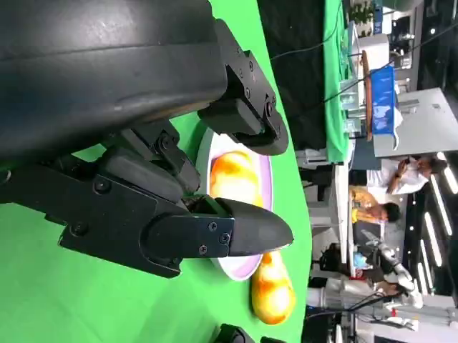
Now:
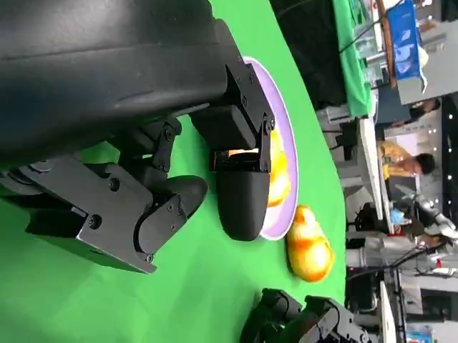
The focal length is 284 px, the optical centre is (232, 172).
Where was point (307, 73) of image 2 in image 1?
[292, 114]
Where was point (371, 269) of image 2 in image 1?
[329, 311]
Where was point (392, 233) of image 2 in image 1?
[353, 276]
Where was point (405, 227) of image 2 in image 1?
[366, 272]
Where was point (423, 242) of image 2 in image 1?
[381, 289]
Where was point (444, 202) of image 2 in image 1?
[404, 252]
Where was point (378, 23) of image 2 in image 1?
[362, 81]
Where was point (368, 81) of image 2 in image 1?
[347, 131]
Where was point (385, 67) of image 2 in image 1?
[364, 120]
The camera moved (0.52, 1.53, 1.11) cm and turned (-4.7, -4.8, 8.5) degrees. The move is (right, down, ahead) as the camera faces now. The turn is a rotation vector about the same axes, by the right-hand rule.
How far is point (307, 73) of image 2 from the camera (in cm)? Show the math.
In image 1: (292, 114)
Lens distortion: small
Without the rotation = (292, 114) rotated by (4.7, 4.8, -8.5) degrees = (307, 77)
Disparity in y = 77 − 73 = 4 px, too small to triangulate
Depth by eye ≈ 94.3 cm
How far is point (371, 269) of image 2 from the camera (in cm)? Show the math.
In image 1: (329, 311)
Lens distortion: small
Without the rotation = (329, 311) rotated by (4.7, 4.8, -8.5) degrees = (371, 270)
Disparity in y = 270 − 269 = 1 px, too small to triangulate
Depth by eye ≈ 250.4 cm
